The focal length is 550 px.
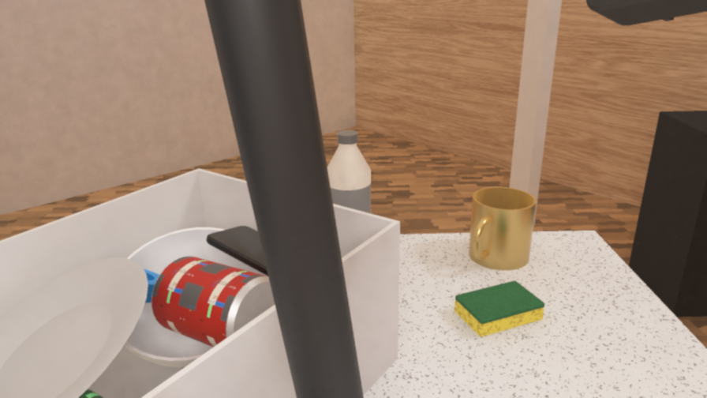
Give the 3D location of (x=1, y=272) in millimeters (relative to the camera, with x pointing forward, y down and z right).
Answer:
(530, 70, -339)

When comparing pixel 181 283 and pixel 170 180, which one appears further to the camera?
pixel 170 180

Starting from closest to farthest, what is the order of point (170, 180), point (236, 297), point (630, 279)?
1. point (236, 297)
2. point (170, 180)
3. point (630, 279)

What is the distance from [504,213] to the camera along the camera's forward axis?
76.1 cm

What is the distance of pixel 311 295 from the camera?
287 mm

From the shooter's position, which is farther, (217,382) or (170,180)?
(170,180)

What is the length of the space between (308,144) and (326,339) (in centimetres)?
11.2

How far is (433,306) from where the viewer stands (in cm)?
71.3

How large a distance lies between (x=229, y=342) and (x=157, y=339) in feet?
0.78

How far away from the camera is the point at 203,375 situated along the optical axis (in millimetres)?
363

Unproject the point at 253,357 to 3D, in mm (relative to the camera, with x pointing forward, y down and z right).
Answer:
(403, 116, -73)

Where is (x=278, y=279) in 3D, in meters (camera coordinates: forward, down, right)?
(0.286, 0.042, -0.039)

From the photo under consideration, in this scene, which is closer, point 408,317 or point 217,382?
point 217,382

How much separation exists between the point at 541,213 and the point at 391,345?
2414mm

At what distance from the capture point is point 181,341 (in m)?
0.58

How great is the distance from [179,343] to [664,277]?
1.96m

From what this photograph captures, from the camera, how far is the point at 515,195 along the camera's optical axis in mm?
832

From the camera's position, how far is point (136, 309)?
44.0cm

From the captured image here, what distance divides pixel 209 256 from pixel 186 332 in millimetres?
151

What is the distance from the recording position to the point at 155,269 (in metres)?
0.62

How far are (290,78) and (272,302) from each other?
11.79 inches

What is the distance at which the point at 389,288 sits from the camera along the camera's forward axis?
0.56m

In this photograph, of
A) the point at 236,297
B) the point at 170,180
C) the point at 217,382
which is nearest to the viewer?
the point at 217,382
